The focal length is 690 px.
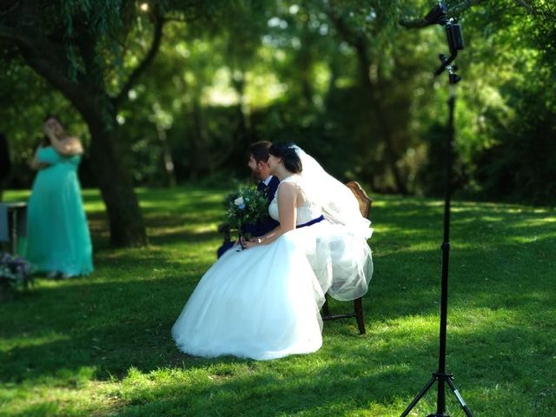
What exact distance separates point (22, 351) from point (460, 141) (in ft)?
53.6

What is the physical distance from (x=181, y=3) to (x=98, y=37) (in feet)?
6.35

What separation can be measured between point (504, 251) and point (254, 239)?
3989 millimetres

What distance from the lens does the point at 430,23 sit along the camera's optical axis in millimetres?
5258

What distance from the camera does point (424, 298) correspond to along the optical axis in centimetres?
776

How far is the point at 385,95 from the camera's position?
2722 cm

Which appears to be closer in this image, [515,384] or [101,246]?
[515,384]

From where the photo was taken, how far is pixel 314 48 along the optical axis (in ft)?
95.3

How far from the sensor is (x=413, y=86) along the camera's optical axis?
26.5 metres

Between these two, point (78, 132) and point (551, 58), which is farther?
point (78, 132)

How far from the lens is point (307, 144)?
23.3m

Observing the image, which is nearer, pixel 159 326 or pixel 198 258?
pixel 159 326

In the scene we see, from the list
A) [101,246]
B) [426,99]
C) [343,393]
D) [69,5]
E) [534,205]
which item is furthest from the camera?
[426,99]

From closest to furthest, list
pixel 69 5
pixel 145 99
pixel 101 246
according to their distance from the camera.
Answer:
pixel 69 5 < pixel 101 246 < pixel 145 99

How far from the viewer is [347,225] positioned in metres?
7.04

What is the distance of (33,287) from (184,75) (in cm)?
1565

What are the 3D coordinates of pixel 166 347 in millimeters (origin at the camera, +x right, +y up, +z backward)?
(-1084, -1345, -6738)

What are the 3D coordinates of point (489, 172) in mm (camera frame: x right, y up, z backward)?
(5354, 912, -17562)

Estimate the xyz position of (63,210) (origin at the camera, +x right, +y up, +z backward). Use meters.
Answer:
(-3.20, -0.03, -10.36)

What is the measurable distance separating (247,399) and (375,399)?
100 cm

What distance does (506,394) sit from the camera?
5.36 metres

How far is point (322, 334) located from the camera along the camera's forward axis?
268 inches

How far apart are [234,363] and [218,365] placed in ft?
0.48
